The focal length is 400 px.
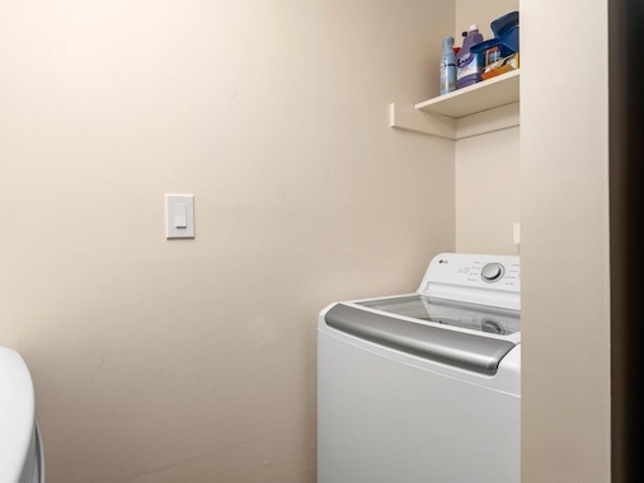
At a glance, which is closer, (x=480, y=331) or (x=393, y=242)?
(x=480, y=331)

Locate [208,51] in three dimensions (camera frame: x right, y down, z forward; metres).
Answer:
(-0.32, -0.54, 1.12)

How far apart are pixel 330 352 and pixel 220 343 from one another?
327mm

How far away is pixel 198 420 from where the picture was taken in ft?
3.66

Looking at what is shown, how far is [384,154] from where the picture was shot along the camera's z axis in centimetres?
152

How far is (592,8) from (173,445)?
1.26 metres

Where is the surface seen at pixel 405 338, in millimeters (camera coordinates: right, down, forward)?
(199, 233, 962)

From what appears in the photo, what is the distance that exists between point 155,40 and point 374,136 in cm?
79

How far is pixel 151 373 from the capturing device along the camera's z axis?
1043 mm

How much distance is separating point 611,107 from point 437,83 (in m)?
1.30

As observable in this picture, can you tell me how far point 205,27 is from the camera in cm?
112

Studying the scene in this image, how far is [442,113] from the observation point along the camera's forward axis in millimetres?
1685

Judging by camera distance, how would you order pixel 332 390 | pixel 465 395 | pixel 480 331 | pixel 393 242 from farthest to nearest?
pixel 393 242
pixel 332 390
pixel 480 331
pixel 465 395

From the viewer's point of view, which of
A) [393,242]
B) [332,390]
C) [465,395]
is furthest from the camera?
[393,242]

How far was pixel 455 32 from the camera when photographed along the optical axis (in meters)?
1.79

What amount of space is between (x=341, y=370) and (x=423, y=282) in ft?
1.91

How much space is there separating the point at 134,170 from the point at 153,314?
0.38m

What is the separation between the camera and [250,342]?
1.21m

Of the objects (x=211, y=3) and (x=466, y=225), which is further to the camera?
(x=466, y=225)

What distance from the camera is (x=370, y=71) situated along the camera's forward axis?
1469 mm

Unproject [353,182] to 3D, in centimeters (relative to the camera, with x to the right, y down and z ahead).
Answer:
(11, -21, 143)

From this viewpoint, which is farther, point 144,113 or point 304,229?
point 304,229

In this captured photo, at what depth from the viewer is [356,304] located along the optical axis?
1265 mm
